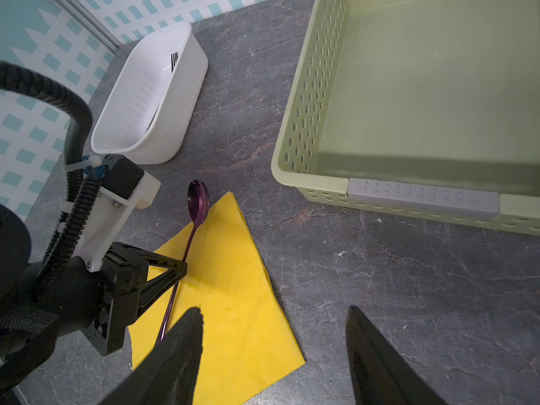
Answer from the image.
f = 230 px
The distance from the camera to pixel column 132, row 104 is 44.7 centimetres.
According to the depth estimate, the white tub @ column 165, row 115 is 33.2 centimetres from the camera.
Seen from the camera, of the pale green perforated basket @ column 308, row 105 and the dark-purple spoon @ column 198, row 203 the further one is the dark-purple spoon.
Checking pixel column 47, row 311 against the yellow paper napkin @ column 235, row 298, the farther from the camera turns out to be the yellow paper napkin @ column 235, row 298.
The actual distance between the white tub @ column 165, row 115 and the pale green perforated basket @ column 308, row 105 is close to 22.3 centimetres.
